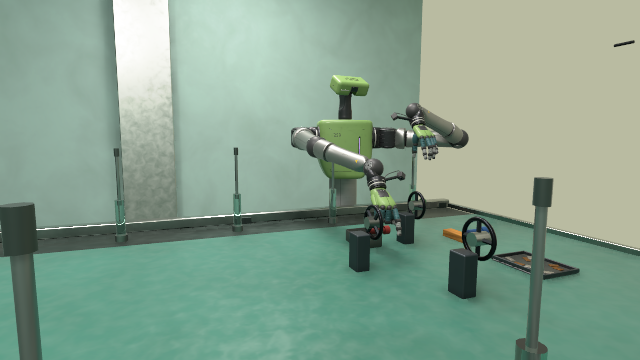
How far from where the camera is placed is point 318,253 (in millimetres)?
1239

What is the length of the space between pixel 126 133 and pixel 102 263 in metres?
2.079

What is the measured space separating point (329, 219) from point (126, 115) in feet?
6.947

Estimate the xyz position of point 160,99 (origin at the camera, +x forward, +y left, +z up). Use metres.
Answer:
(2.979, 1.293, 0.653)

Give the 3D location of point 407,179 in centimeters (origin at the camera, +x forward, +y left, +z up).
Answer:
(406.3, -96.7, 0.6)

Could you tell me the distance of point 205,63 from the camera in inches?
125.35

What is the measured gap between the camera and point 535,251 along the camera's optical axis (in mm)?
398

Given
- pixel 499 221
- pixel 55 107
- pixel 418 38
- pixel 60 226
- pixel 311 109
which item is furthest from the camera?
pixel 418 38

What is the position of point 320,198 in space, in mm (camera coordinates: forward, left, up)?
(3712, -5, -187)

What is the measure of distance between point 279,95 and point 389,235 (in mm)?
2318

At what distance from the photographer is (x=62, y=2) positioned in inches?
109.26

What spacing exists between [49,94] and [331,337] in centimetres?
310.7

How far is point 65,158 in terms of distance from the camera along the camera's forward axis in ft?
9.484

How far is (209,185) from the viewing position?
10.851 ft

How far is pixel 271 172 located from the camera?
350.0cm

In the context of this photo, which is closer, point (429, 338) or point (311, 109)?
point (429, 338)

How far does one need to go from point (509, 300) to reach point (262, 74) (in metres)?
2.953

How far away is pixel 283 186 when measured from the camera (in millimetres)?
3558

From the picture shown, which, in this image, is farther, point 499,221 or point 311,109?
point 311,109

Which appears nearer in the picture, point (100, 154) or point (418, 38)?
point (100, 154)

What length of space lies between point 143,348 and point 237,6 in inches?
124.60

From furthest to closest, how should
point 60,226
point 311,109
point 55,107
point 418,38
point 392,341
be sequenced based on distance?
point 418,38, point 311,109, point 55,107, point 60,226, point 392,341

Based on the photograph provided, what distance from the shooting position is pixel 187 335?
725 millimetres
